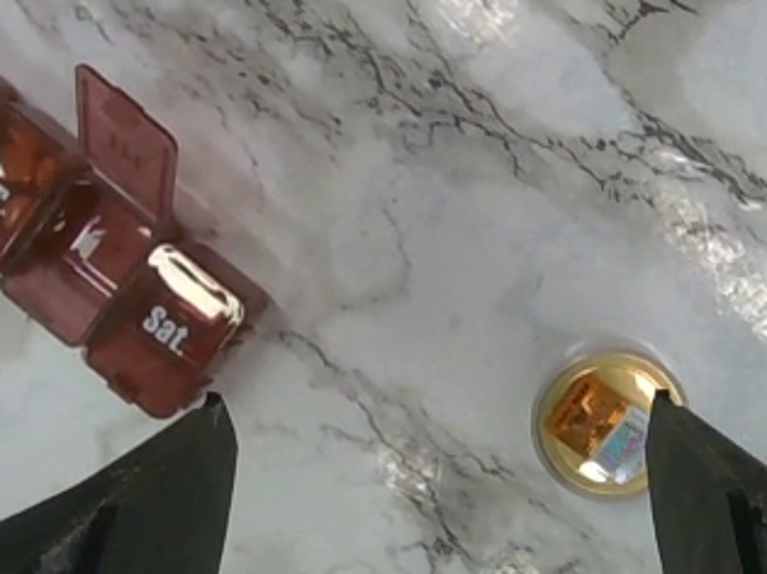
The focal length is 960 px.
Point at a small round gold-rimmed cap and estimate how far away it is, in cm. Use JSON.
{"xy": [592, 409], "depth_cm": 23.6}
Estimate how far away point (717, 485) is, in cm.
10.8
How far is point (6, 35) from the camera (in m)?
0.251
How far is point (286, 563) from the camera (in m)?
0.263
